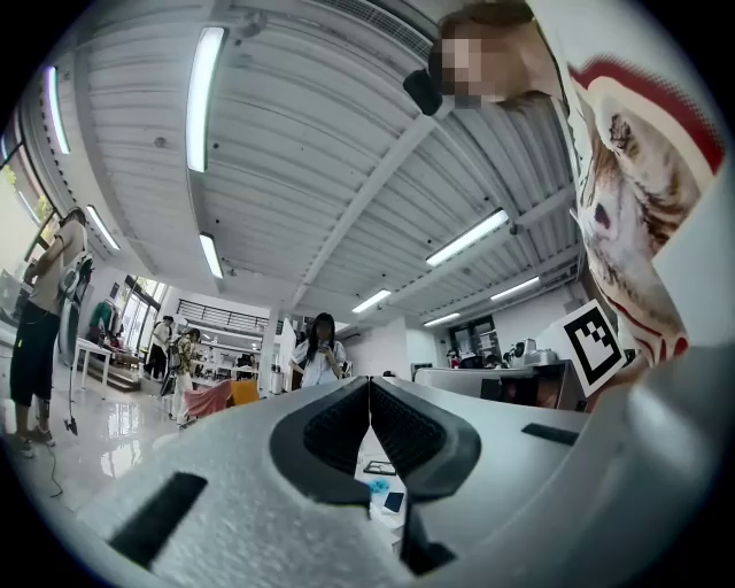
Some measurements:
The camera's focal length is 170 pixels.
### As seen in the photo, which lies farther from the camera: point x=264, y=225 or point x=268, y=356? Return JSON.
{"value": "point x=268, y=356"}

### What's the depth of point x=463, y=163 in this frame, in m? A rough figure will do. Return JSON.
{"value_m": 1.5}

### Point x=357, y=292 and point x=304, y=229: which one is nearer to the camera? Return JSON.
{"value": "point x=304, y=229"}

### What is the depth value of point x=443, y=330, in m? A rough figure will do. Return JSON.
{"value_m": 6.3}

